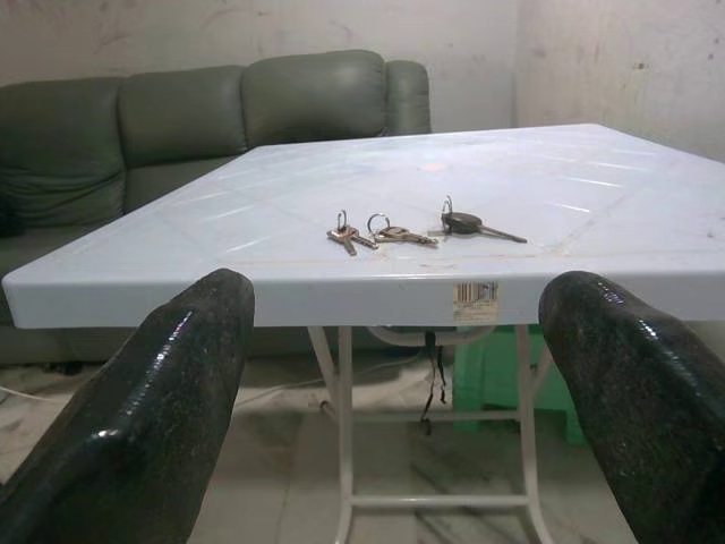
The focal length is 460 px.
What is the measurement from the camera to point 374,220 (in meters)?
0.453

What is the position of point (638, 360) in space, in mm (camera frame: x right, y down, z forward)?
(41, 15, 70)

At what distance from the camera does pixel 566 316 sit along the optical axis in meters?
0.092

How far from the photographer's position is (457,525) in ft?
2.911

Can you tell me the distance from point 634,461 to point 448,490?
99.3 cm

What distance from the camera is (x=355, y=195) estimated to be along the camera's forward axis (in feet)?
1.811

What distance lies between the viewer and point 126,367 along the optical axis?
6.2cm

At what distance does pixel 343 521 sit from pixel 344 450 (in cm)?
12.3

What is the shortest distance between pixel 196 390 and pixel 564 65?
1.458m

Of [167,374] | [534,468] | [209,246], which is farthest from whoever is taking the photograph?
[534,468]

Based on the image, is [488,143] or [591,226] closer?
[591,226]

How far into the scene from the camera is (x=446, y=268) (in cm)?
33.9

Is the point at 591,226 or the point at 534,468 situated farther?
the point at 534,468

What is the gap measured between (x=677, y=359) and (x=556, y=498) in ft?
3.353

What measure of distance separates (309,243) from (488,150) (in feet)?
1.574

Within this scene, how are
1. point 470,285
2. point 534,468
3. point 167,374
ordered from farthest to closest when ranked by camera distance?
point 534,468 > point 470,285 > point 167,374

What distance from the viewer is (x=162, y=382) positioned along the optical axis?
6.1 cm

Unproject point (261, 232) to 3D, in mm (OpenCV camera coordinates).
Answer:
(-100, -30, 447)

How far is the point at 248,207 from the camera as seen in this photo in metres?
0.539

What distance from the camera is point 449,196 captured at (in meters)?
0.514

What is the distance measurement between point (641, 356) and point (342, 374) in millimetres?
777

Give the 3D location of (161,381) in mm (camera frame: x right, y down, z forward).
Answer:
(-27, 16, 61)

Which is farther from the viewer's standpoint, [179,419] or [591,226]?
[591,226]
